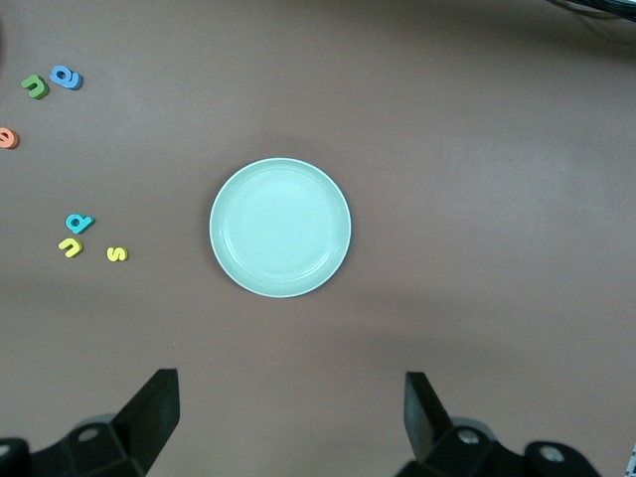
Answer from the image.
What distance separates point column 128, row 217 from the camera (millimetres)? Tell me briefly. Maybe 545 millimetres.
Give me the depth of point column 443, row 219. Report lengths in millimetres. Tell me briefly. Close to 586 millimetres.
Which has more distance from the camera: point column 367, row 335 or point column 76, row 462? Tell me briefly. Point column 367, row 335.
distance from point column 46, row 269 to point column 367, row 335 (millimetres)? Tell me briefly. ~480 millimetres
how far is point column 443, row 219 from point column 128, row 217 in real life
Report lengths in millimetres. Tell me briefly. Straight line: 463 millimetres.
